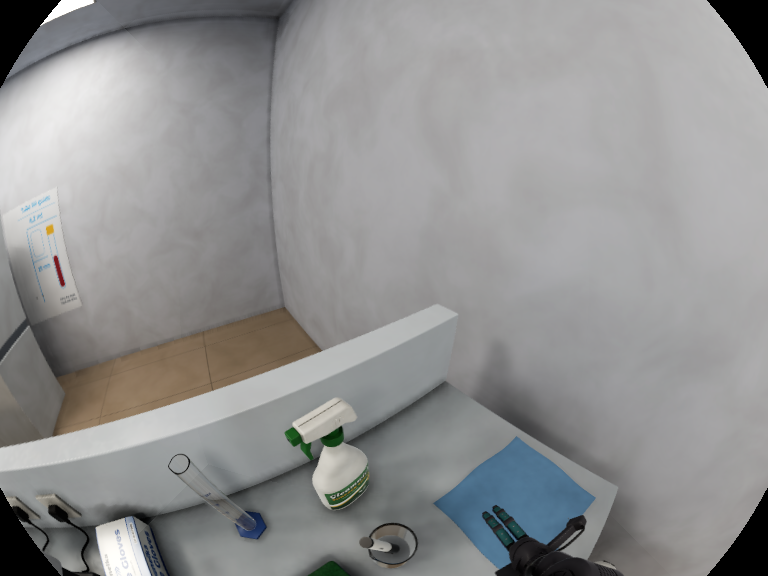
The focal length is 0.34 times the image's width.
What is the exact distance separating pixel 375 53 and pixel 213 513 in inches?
63.67

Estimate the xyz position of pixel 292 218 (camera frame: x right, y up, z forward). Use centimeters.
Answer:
(-76.3, 58.0, 203.3)

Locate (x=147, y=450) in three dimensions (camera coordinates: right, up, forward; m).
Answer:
(-0.354, -0.243, 0.218)

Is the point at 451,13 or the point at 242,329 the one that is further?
the point at 242,329

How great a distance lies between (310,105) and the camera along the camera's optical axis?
4.555 ft

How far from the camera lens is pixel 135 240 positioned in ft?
5.32

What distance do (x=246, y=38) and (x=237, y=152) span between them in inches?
51.70

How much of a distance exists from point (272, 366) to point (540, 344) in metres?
1.98

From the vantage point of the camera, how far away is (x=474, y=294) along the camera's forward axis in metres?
0.83

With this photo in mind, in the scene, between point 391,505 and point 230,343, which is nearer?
point 391,505

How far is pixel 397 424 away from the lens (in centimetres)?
55.4

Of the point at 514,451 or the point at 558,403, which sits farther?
the point at 558,403

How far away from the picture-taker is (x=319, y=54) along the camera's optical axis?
1.17m

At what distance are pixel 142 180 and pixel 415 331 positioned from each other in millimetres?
2675

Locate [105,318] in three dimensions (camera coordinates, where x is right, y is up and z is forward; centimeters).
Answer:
(-281.8, -30.9, 153.5)

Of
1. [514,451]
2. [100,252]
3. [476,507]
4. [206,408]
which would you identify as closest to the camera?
[206,408]

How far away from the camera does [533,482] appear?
0.37 metres

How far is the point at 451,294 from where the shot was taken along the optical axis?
36.10 inches

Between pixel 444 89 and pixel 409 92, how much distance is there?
0.17 m

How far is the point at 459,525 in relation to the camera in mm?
316

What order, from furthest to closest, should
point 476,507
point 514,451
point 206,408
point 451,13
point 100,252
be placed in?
point 100,252, point 451,13, point 514,451, point 476,507, point 206,408

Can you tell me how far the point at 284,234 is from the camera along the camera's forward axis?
7.558 feet

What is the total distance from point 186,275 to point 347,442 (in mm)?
2504
